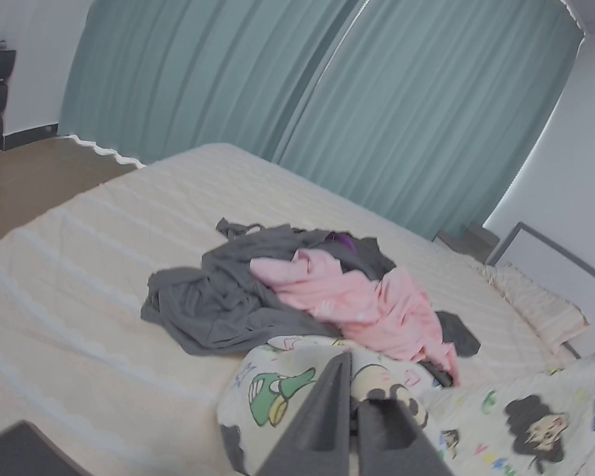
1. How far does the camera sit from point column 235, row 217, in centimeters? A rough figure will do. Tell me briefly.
From where the picture was taken, point column 235, row 217 is about 56 cm away.
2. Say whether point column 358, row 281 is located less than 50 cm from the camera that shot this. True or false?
true
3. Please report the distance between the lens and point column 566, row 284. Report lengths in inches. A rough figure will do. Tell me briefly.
The z-distance from the camera to point column 566, row 284 is 31 in.
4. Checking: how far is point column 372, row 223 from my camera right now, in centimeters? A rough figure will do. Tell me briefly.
Measured from the camera, point column 372, row 223 is 105 cm away.
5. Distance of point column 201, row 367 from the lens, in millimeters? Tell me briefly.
Point column 201, row 367 sits 240 mm from the camera.
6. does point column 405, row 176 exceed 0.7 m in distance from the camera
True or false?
true
